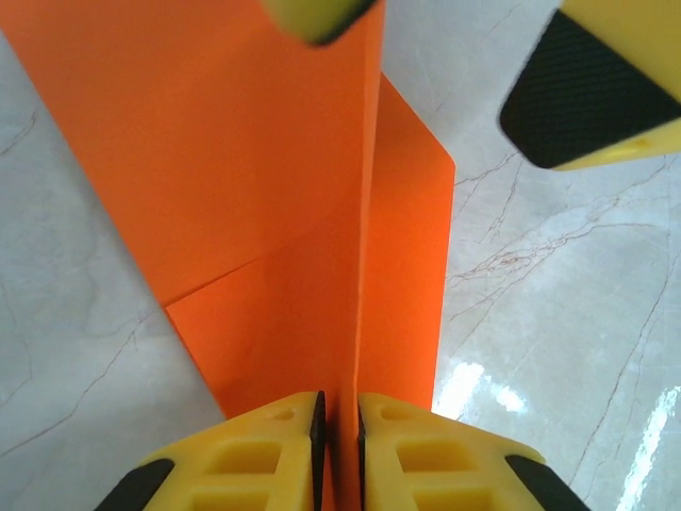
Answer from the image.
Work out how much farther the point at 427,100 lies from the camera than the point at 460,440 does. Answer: Approx. 7.4 centimetres.
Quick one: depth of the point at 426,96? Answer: Approx. 14.4 centimetres.
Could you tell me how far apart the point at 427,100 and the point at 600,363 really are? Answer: Approx. 10.3 centimetres.
